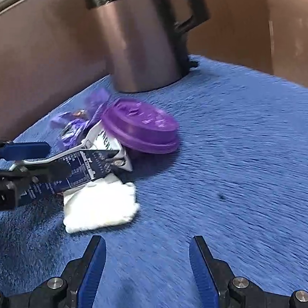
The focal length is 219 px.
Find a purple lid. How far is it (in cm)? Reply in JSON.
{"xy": [141, 128], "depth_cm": 19.4}
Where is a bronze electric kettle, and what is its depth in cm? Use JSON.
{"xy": [141, 34], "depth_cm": 27.3}
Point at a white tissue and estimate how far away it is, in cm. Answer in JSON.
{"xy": [102, 205], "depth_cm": 18.9}
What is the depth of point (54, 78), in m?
0.433
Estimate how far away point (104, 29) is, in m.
0.274
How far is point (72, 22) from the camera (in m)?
0.374
